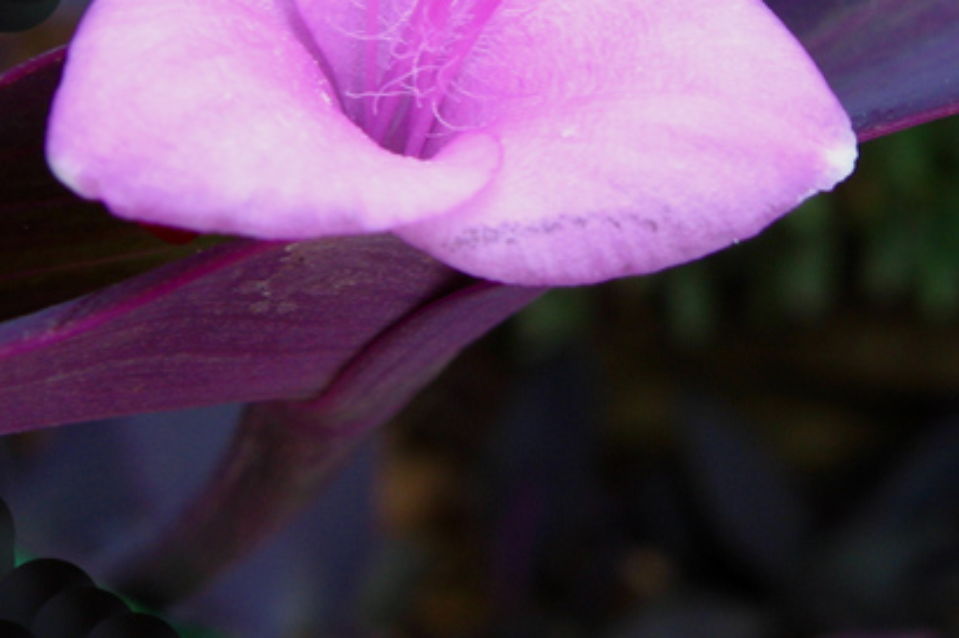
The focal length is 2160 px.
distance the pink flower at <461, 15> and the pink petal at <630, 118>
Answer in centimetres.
They're about 1.3 cm apart.

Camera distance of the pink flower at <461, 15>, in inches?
I'd say 3.2 in.

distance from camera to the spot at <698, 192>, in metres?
Depth: 0.068 m.

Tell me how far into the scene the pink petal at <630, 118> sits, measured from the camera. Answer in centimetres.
Somewhere near 7.1 cm.

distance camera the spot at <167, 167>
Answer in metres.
It's about 0.065 m away.

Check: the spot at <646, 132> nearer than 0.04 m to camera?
No

